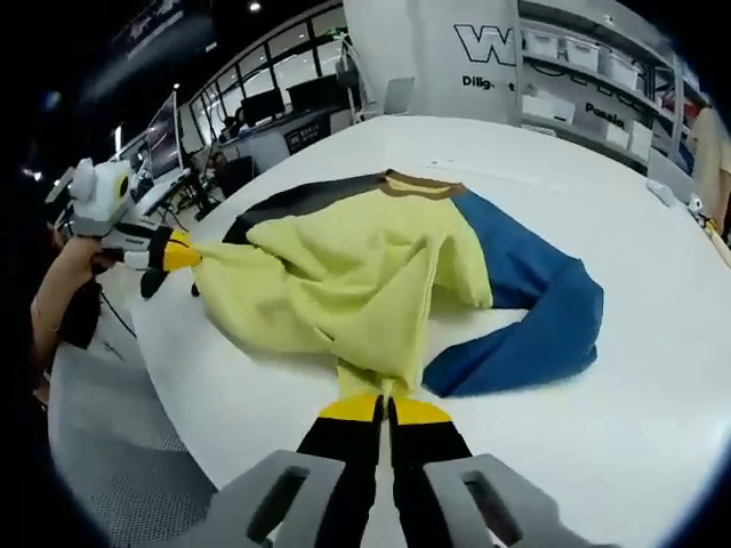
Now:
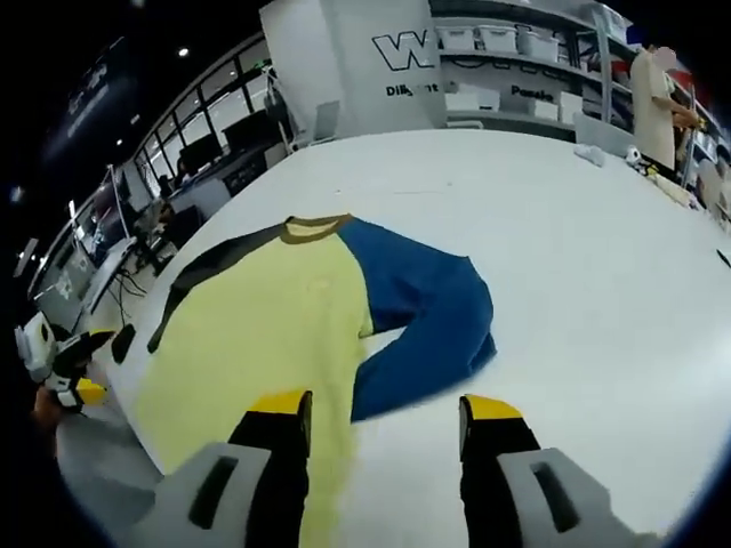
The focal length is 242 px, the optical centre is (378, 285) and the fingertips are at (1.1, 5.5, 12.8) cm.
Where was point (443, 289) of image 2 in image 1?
[560, 283]
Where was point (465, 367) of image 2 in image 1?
[578, 363]
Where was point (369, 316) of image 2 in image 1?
[488, 289]
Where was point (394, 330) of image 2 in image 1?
[512, 310]
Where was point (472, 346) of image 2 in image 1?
[585, 345]
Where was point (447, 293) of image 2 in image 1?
[563, 288]
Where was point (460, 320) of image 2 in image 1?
[576, 317]
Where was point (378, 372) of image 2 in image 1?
[498, 351]
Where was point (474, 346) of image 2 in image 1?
[587, 345]
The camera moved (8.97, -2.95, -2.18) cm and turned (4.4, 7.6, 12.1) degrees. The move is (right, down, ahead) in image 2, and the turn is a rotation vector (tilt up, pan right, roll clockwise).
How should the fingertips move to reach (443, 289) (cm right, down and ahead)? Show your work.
In image 1: (560, 283)
Lens distortion: too large to triangulate
Estimated depth: about 23.1 cm
Right of the camera: about 6.4 cm
Down from the camera: about 0.3 cm
Offset = (right, down, depth) - fingertips = (6.4, 0.3, 23.1) - (1.1, 5.5, 12.8) = (5.3, -5.2, 10.3) cm
Between the fingers? no
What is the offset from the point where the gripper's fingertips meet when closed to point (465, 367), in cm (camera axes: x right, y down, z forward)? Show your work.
In image 1: (578, 363)
Lens distortion: too large to triangulate
Estimated depth: about 17.4 cm
Right of the camera: about 6.8 cm
Down from the camera: about 6.4 cm
Offset = (right, down, depth) - fingertips = (6.8, 6.4, 17.4) - (1.1, 5.5, 12.8) = (5.7, 0.9, 4.6) cm
Between the fingers? no
